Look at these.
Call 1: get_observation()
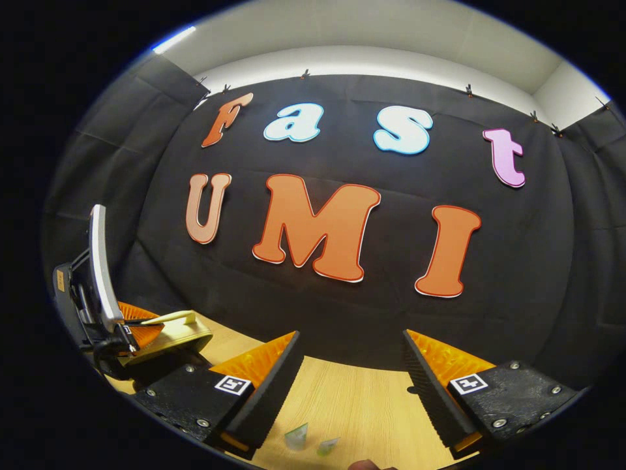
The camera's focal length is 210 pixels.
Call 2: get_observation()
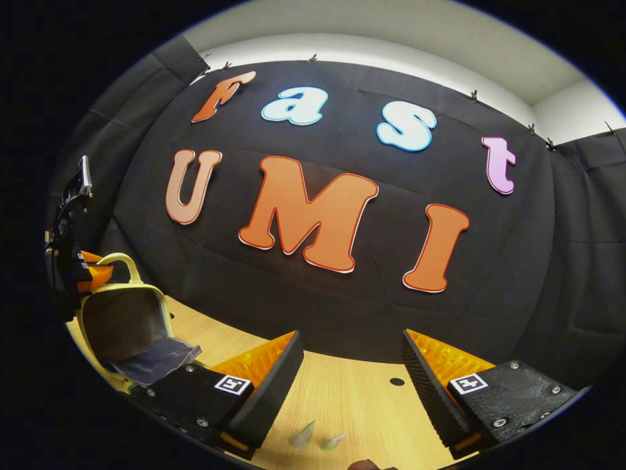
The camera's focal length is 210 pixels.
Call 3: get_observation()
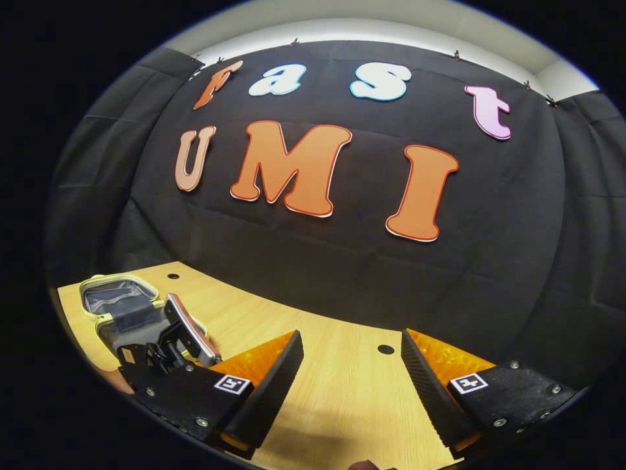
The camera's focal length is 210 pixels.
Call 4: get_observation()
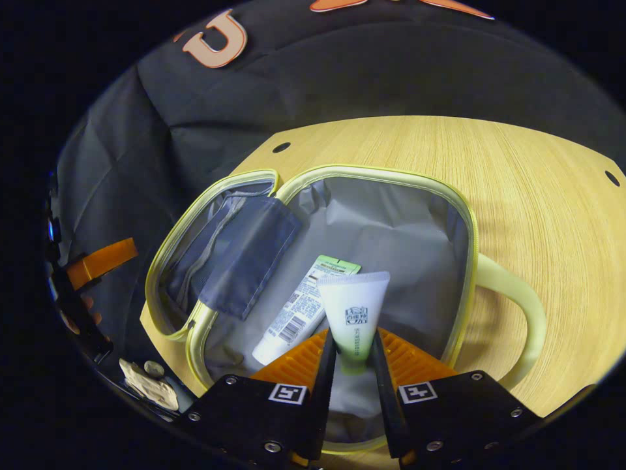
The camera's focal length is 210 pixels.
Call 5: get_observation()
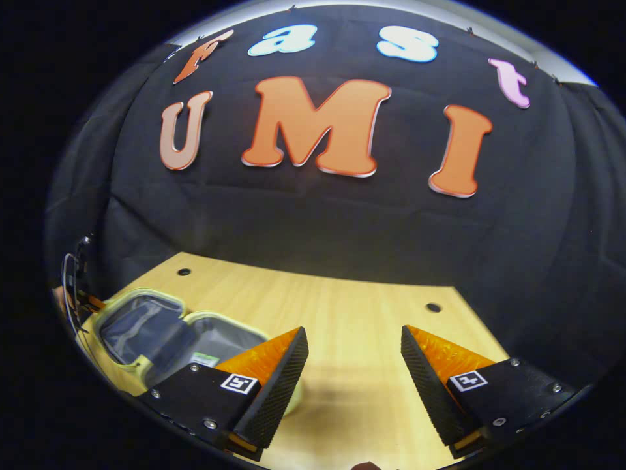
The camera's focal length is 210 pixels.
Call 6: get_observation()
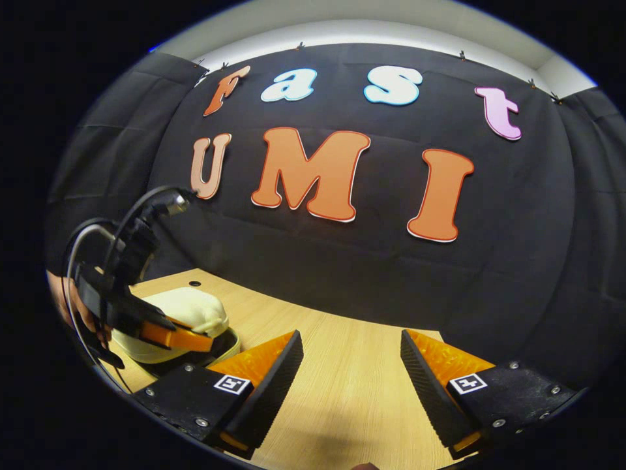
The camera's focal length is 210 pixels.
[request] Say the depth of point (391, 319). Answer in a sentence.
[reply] It's about 61.7 centimetres away.
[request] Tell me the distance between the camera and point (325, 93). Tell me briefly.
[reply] 54.9 centimetres, roughly.
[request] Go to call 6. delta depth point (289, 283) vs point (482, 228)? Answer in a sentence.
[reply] My estimate is 25.7 centimetres.
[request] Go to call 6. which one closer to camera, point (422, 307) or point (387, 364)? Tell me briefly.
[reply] point (387, 364)
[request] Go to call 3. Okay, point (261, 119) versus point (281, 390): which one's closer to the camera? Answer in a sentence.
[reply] That would be point (281, 390).
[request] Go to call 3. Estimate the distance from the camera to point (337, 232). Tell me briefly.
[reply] Around 58.4 centimetres.
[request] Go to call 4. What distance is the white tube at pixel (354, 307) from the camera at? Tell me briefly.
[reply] Roughly 9.8 centimetres from the viewpoint.
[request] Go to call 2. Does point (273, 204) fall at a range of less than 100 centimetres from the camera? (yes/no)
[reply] Yes.
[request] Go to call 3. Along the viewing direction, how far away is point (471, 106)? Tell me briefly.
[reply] Close to 39.6 centimetres.
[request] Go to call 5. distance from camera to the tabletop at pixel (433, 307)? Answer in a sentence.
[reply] It's about 51.6 centimetres away.
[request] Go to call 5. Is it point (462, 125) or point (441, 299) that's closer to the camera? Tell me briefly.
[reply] point (462, 125)
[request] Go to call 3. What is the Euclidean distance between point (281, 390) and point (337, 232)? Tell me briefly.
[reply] Looks like 51.7 centimetres.
